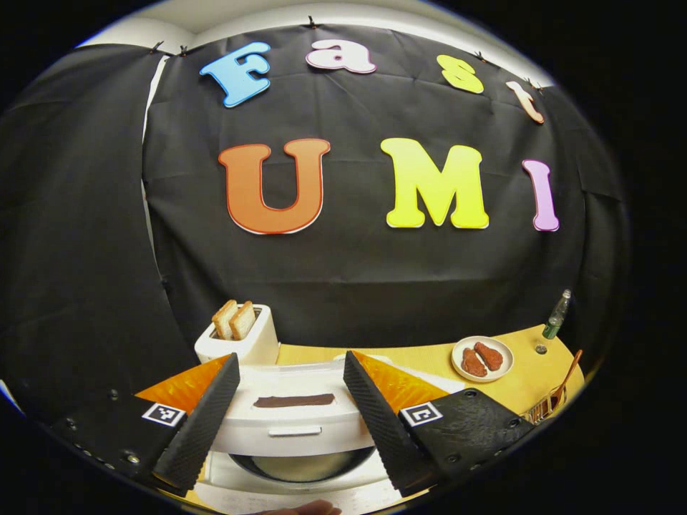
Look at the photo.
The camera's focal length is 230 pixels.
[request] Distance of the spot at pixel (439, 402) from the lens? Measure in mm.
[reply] 72mm
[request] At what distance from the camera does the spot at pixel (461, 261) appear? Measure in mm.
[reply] 652mm
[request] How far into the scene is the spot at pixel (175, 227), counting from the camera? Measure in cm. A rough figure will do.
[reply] 54cm
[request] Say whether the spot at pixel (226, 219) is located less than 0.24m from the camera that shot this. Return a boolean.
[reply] False
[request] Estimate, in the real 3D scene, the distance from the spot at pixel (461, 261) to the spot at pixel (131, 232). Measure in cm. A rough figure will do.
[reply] 100cm
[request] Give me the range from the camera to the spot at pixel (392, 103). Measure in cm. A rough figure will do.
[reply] 54cm
